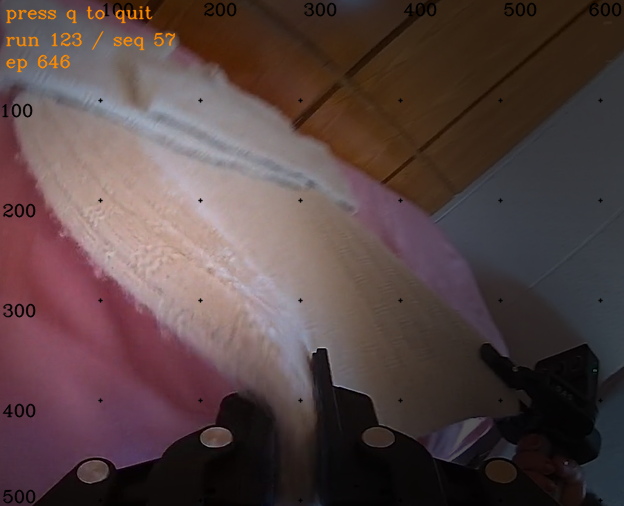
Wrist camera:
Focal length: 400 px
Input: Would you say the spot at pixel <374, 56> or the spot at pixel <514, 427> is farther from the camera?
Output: The spot at pixel <374, 56>.
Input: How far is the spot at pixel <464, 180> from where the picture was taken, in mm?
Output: 1209 mm.
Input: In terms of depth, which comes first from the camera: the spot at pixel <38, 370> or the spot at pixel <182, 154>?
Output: The spot at pixel <38, 370>.
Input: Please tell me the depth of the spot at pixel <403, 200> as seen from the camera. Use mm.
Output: 1047 mm.
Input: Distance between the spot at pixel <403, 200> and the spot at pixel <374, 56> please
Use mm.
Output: 443 mm.
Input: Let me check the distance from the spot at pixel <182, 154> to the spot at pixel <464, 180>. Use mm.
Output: 1084 mm.
